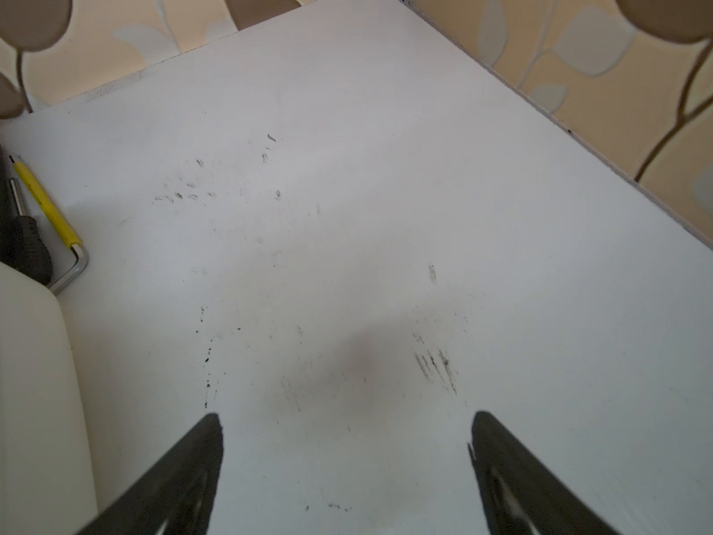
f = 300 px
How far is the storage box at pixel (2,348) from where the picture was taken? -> approximately 142 millimeters
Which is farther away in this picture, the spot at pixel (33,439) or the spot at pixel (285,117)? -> the spot at pixel (285,117)
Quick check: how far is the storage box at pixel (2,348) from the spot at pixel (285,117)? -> approximately 266 millimeters
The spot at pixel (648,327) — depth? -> approximately 196 millimeters
